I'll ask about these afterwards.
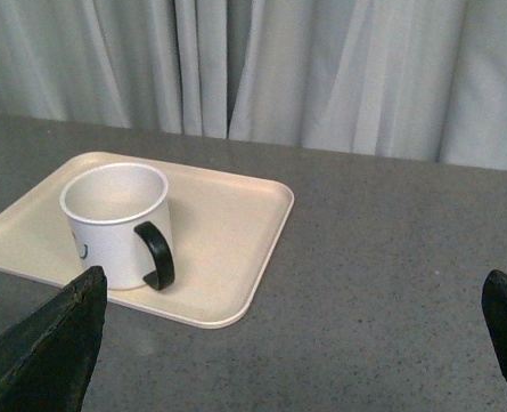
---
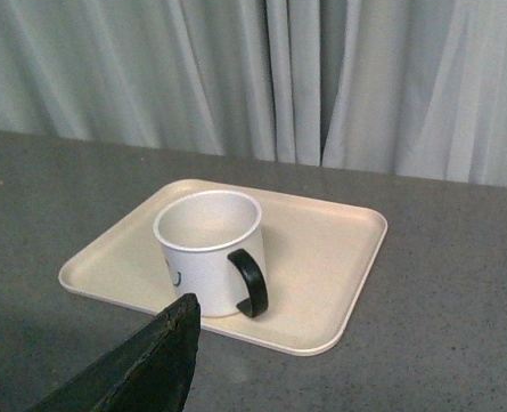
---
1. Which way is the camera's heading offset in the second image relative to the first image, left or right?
left
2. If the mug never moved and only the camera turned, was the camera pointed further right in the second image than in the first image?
no
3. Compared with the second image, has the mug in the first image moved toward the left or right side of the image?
left
